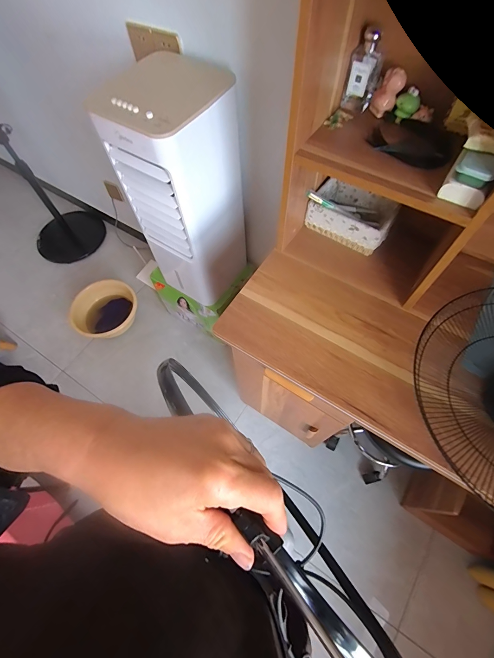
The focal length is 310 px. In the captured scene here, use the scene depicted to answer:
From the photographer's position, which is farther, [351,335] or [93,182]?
[93,182]

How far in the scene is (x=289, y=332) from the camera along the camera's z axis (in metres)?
0.672

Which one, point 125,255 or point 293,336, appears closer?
point 293,336

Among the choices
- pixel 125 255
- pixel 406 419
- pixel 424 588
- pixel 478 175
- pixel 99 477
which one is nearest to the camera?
pixel 99 477

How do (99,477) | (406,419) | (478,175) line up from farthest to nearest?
(406,419)
(478,175)
(99,477)

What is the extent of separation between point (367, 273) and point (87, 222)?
168.6cm

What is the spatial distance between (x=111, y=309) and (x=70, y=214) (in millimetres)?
710

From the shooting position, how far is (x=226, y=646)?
0.800ft

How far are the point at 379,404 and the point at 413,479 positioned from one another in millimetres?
784

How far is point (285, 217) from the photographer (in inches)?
26.42

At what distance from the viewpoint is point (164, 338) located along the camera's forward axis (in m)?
1.454

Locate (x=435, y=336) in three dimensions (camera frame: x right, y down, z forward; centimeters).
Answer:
(37.9, 1.6, 63.0)

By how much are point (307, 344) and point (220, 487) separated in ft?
1.694

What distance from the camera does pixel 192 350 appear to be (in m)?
1.424

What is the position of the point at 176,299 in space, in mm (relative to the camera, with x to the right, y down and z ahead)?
(-300, -123, 1315)

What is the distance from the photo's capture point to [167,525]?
0.546 ft

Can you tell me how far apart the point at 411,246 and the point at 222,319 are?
17.48 inches

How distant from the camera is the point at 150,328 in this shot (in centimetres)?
147.9

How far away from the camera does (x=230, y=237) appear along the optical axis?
110.3 centimetres

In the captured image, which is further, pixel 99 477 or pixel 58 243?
pixel 58 243

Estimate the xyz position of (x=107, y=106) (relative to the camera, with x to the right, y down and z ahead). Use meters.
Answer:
(-0.300, -0.479, 0.675)

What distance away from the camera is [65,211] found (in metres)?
1.796

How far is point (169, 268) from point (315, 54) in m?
1.074
